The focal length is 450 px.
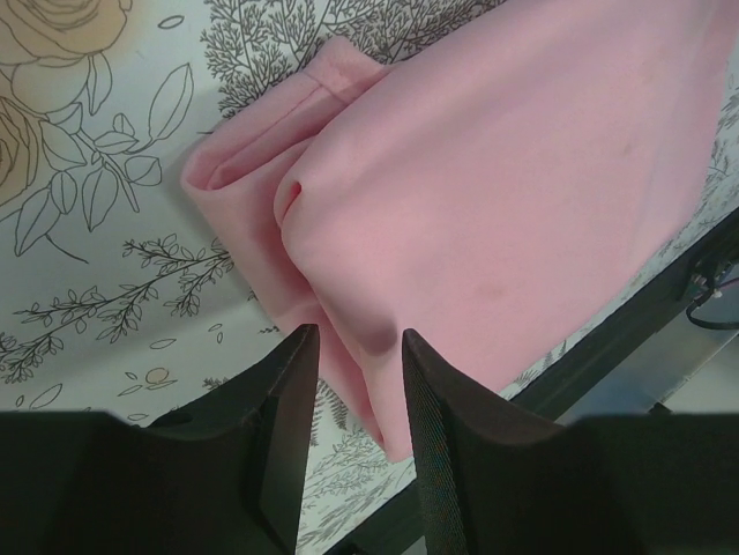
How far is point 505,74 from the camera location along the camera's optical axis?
0.133 meters

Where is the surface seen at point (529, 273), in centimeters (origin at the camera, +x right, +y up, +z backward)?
(7.6, 0.4, -20.2)

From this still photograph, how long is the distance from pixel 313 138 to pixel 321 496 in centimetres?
22.8

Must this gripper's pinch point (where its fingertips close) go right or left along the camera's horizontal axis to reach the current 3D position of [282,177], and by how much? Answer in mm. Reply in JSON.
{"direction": "left", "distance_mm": 20}

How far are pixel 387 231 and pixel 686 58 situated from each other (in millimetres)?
158

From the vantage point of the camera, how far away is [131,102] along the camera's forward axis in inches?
4.26

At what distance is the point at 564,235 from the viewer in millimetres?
201

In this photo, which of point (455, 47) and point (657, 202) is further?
point (657, 202)

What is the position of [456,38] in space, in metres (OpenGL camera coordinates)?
(0.027, 0.067, -0.124)

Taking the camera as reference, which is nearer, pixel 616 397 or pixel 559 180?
pixel 559 180

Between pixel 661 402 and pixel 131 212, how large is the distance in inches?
39.05

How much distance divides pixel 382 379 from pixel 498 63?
115mm

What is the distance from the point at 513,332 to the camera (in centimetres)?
22.1

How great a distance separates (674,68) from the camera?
184 mm

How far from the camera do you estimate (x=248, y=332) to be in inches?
6.70

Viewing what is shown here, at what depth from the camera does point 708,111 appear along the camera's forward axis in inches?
9.08

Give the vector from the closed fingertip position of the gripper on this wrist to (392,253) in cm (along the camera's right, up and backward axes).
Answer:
(1.2, 2.7, 0.1)

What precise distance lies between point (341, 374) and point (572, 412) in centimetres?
41.3

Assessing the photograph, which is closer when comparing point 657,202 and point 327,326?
point 327,326

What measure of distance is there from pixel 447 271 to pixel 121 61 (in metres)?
0.121

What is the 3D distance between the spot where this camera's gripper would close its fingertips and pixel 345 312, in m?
0.009

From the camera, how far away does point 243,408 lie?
0.081 meters

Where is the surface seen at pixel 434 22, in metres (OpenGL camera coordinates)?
(0.023, 0.082, -0.142)

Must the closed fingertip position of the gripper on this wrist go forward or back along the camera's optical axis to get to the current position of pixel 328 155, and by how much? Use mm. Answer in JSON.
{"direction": "back", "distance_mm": 37}

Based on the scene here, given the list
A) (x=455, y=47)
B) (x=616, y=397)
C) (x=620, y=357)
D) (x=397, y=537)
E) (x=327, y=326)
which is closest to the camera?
(x=455, y=47)

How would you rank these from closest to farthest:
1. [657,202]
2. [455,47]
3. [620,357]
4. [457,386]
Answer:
[457,386] → [455,47] → [657,202] → [620,357]

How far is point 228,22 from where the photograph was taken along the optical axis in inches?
4.34
